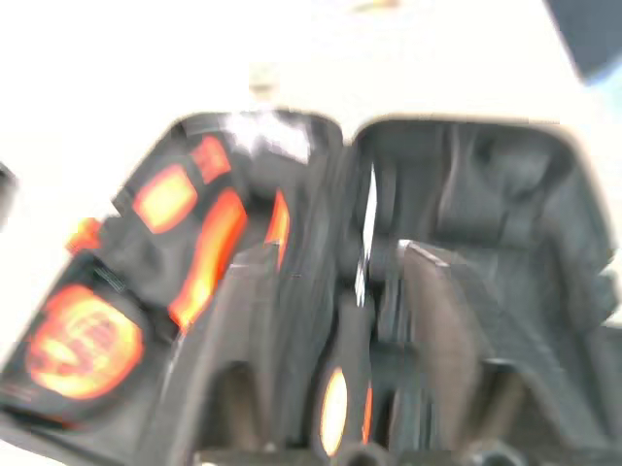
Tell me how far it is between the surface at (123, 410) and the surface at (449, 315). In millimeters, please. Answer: Somewhere around 162 millimeters.
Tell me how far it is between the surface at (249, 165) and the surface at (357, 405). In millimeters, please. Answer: Somewhere around 164 millimeters.
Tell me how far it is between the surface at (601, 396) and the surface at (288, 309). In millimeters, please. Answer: Somewhere around 138 millimeters.
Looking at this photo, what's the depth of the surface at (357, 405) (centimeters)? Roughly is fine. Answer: It's 16 centimeters away.
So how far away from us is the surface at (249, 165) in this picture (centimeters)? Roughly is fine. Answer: It's roughly 26 centimeters from the lens.
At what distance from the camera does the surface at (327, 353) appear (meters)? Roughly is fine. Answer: It's about 0.18 meters away.
